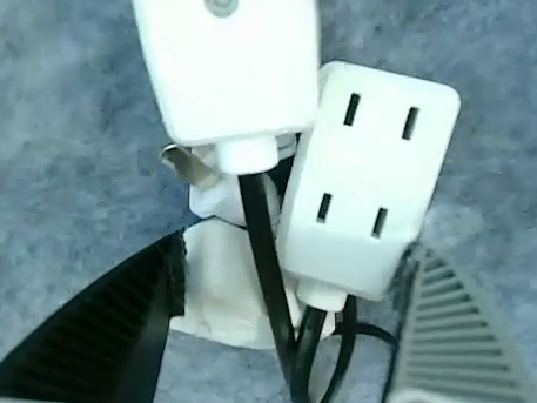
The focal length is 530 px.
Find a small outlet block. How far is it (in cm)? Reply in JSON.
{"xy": [366, 176], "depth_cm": 11.7}
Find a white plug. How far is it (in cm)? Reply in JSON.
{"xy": [217, 293], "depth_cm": 13.0}
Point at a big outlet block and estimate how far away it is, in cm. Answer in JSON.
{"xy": [217, 11], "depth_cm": 8.6}
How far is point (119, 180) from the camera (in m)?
0.141
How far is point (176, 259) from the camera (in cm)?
12.3
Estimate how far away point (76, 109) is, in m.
0.130
